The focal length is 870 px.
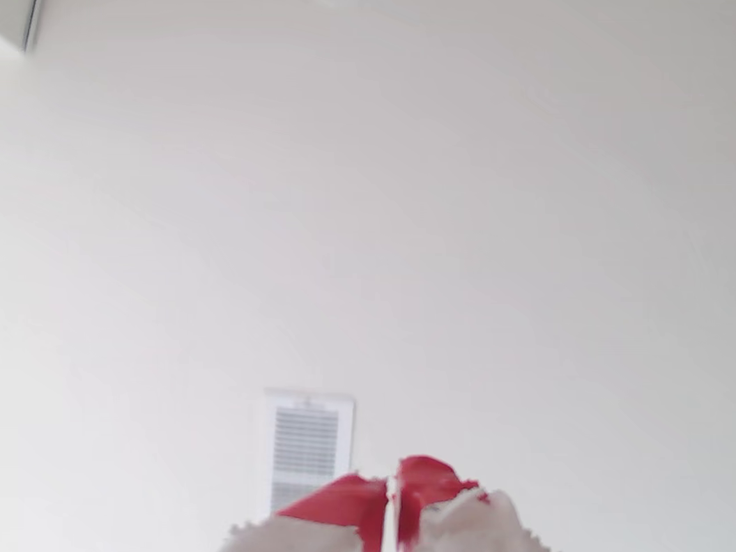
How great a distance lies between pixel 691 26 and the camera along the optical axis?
151.6cm

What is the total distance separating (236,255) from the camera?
5.025ft

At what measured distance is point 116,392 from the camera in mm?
1534

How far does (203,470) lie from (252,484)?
9.5 centimetres

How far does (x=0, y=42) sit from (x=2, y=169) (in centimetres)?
26.0

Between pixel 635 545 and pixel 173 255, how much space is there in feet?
3.385

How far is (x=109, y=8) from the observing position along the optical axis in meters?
1.532

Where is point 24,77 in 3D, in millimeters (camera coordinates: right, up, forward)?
(-667, 398, 1537)

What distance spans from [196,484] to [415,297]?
52.9 centimetres

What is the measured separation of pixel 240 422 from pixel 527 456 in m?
0.526

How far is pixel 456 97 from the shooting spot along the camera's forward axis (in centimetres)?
152.3

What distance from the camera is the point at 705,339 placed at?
151.6 centimetres

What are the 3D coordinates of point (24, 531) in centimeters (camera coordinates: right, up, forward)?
(-67.8, -50.7, 153.6)

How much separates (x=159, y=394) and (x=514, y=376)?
643mm

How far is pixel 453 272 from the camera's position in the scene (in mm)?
1526

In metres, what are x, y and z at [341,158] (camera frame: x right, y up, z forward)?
(-0.047, 0.210, 1.528)

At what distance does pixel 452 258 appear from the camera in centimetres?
152.6

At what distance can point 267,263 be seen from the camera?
1531mm
